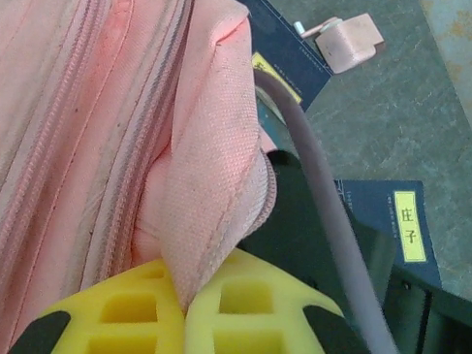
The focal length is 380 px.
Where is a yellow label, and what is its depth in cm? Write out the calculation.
Location: (414, 252)
Edge pixels: (403, 191), (415, 261)
Size in pixels = sqrt((415 - 403)**2 + (261 - 191)**2) = 71 px
Actual size ~ 9.1 cm
Distance from the camera = focal length * actual size / size in pixels = 380 * 9.1 / 71 = 48.7 cm
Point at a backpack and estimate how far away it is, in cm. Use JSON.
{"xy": [95, 68], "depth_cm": 10.9}
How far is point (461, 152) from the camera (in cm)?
63.9
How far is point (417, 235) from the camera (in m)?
0.510
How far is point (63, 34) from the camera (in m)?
0.104
